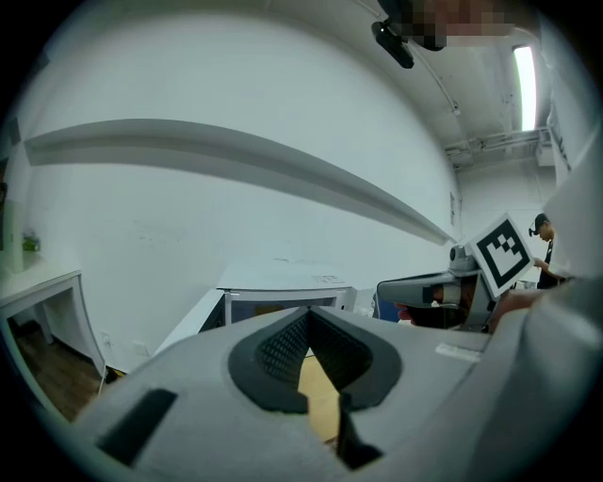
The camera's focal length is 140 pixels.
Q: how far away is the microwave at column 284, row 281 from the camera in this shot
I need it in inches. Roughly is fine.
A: About 15in from the camera.
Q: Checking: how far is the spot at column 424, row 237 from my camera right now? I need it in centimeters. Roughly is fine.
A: The camera is 144cm from the spot at column 424, row 237.
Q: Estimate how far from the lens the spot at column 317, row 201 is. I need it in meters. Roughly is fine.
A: Its depth is about 0.80m.
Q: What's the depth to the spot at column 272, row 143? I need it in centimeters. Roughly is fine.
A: It's 54cm away.
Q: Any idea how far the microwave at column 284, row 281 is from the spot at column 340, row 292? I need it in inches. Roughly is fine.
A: Straight line: 7in.
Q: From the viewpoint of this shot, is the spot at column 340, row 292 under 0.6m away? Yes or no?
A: yes
